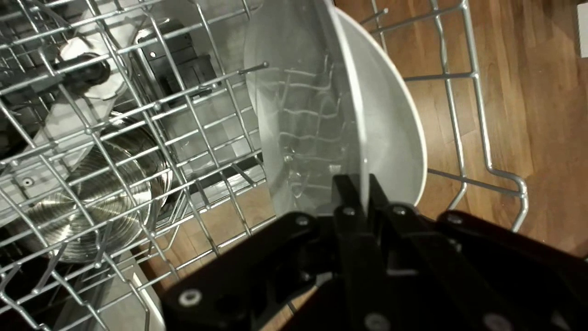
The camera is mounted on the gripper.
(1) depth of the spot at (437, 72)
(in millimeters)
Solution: 1132
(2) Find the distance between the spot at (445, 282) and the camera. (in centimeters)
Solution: 8.4
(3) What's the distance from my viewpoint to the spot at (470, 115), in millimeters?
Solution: 1218
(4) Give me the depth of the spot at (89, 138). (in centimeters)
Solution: 32.7
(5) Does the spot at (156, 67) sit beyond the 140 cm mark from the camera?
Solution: No.
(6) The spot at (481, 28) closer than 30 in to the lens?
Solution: No.
